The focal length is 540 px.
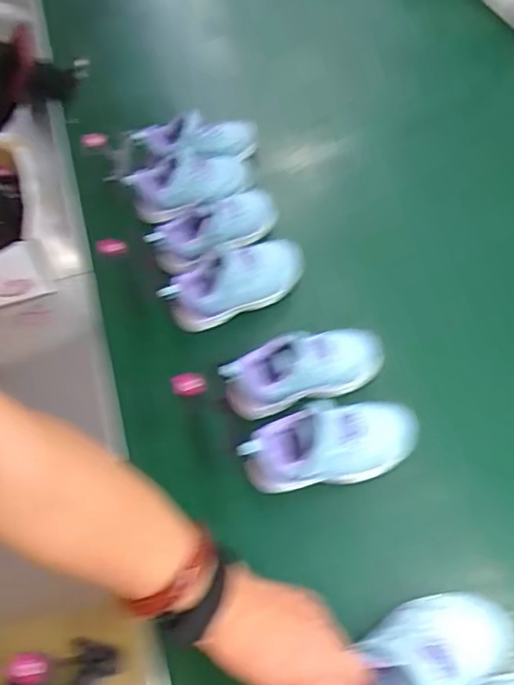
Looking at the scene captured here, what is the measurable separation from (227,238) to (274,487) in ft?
1.009

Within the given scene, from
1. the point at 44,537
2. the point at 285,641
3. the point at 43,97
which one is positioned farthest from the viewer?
the point at 43,97

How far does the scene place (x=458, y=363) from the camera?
797 mm

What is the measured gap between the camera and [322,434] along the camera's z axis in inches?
19.15

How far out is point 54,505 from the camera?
0.298 meters

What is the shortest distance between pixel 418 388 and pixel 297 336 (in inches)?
13.47

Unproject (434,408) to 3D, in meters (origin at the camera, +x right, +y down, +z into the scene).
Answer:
(0.267, 0.099, 0.811)

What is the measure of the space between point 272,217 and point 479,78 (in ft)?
1.573

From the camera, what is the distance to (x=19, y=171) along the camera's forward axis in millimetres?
686

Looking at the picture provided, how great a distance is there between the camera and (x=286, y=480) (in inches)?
19.77

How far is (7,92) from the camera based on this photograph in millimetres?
874

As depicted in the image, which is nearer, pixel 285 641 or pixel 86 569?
pixel 86 569

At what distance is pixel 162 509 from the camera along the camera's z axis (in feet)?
1.132

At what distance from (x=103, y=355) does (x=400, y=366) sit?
0.441 m

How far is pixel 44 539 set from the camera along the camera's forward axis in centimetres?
30.3

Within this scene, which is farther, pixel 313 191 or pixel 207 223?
pixel 313 191

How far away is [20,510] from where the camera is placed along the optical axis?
11.37 inches

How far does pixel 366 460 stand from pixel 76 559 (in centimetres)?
28.3

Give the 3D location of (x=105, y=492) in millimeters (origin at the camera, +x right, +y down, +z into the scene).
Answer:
(-89, 88, 315)

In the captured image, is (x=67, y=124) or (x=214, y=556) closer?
(x=214, y=556)

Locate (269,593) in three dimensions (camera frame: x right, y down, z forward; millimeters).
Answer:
(9, 179, 384)

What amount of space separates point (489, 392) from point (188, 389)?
501mm

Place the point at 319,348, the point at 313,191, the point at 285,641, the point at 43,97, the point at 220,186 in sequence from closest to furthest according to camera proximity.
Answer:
the point at 285,641 → the point at 319,348 → the point at 220,186 → the point at 313,191 → the point at 43,97
